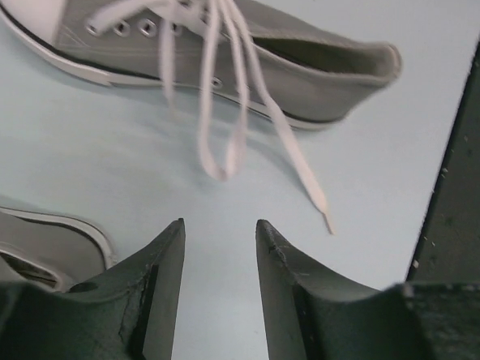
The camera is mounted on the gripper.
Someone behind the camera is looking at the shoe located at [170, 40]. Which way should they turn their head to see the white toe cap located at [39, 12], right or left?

left

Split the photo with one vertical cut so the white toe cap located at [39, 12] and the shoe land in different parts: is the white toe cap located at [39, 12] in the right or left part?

left

